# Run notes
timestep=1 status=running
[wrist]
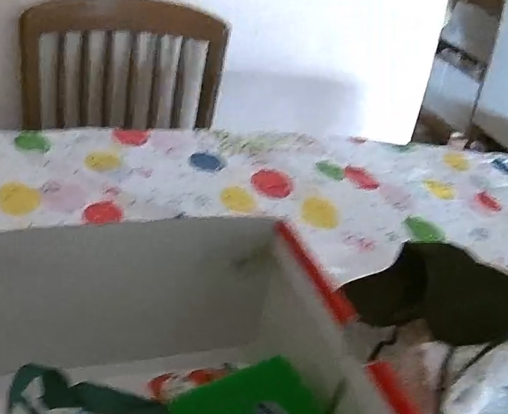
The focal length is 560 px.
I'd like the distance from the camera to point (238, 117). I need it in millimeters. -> ~1439 mm
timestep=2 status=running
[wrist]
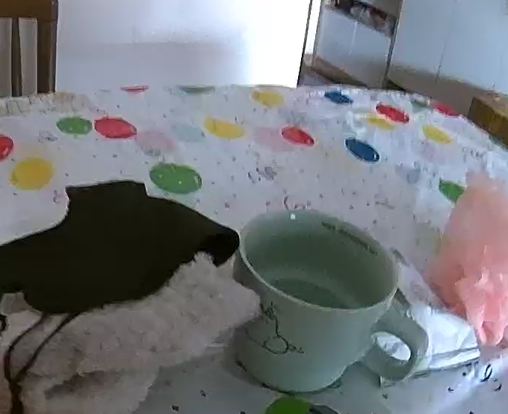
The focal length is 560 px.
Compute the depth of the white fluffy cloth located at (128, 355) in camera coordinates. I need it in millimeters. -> ~224 mm
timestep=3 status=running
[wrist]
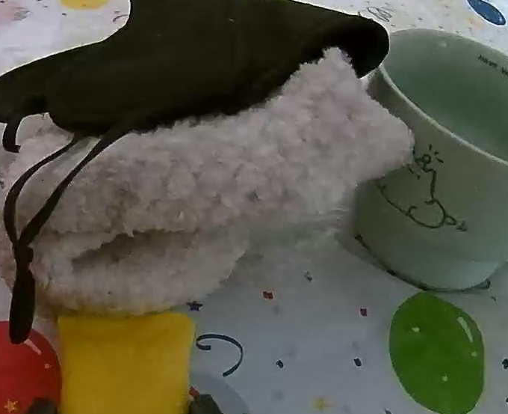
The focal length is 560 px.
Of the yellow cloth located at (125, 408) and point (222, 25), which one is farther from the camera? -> point (222, 25)
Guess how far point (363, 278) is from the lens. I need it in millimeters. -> ~213 mm
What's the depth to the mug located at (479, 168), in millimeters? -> ~162 mm
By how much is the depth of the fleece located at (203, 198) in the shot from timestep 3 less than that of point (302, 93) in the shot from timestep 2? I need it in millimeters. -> 565 mm
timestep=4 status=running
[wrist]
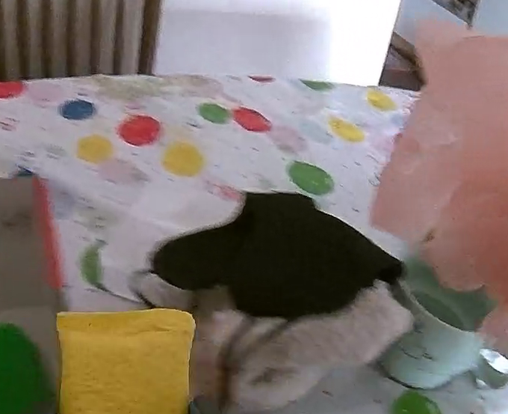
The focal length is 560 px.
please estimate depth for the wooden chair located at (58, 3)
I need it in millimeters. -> ~1121 mm
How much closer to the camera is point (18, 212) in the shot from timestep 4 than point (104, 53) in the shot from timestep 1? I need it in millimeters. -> 885 mm
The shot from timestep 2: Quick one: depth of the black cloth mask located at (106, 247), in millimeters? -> ~268 mm
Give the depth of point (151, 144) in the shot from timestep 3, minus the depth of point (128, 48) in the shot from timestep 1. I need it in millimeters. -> -1058 mm
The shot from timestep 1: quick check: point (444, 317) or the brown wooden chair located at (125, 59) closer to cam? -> point (444, 317)
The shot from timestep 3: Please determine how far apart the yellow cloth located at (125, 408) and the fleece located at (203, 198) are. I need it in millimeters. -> ~58 mm
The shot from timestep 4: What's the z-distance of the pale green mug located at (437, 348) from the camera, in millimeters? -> ~330 mm
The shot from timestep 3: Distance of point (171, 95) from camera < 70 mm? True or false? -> false
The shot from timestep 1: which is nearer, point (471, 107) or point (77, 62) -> point (77, 62)
